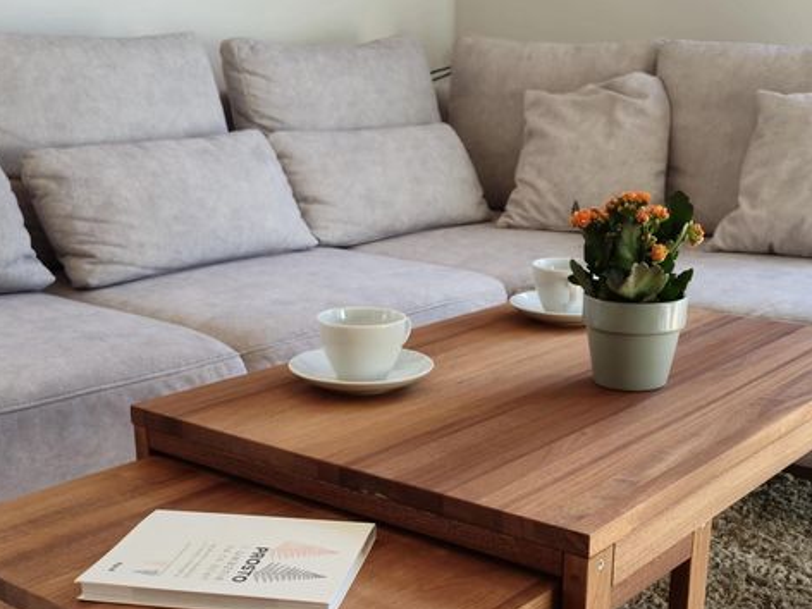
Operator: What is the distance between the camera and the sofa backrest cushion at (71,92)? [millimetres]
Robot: 2613 millimetres
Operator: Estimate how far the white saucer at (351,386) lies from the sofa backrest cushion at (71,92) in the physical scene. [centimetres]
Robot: 110.9 centimetres
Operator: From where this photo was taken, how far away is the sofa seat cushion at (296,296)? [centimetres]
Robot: 247.4 centimetres
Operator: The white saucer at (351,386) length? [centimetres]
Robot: 16.5 centimetres
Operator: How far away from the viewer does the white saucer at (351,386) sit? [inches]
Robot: 70.3 inches
